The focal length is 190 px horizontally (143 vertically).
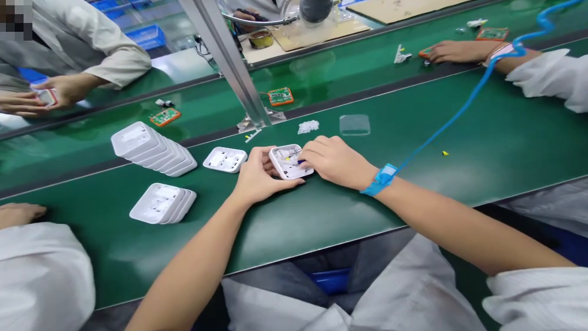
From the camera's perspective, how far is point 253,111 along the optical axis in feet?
1.25

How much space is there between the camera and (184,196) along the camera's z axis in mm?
327

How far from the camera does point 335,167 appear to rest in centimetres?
27.8

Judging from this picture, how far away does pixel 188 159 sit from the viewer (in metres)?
0.38

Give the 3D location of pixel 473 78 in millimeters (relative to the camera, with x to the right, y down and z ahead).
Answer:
(423, -271, 447)

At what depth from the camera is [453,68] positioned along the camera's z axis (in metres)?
0.50

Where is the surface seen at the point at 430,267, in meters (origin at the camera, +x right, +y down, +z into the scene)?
(0.254, 0.251, 0.353)

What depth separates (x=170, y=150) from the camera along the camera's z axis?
1.096ft

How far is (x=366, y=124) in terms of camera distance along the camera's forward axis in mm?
409

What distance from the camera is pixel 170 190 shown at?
1.067 ft

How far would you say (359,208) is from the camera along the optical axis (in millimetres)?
313

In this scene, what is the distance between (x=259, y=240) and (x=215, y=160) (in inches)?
8.98

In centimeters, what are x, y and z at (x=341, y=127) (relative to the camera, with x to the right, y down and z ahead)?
(10.5, -11.0, 41.1)

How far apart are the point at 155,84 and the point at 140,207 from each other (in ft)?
2.30
